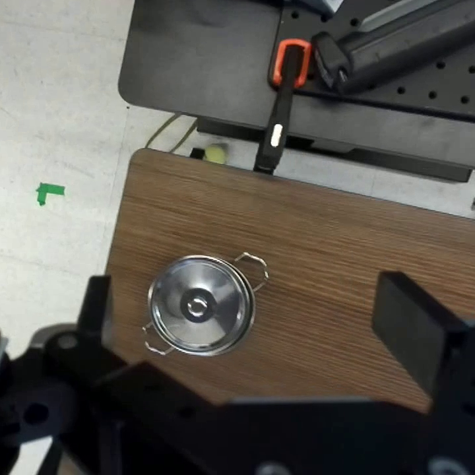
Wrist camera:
width of the silver pot seen at 200,297 in scene (centimeters) = 11
distance camera to the silver pot seen at 200,297 (centimeters) = 49
